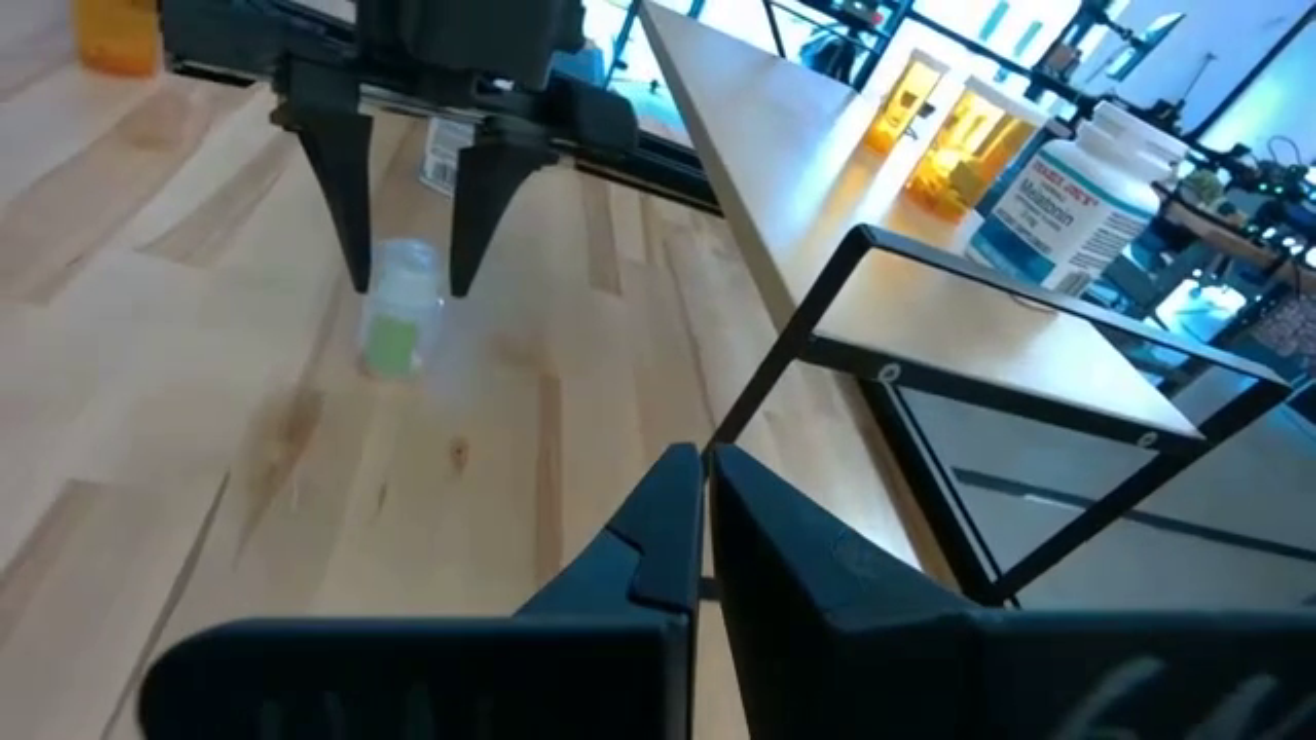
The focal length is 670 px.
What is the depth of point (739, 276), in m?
0.546
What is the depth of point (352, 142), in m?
0.251
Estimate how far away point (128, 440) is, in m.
0.242
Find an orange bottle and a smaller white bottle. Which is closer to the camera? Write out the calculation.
Orange bottle: pixel (126, 48), depth: about 40.5 cm
Smaller white bottle: pixel (404, 305), depth: about 29.9 cm
Comparison: 29.9 < 40.5
Closer to the camera: smaller white bottle
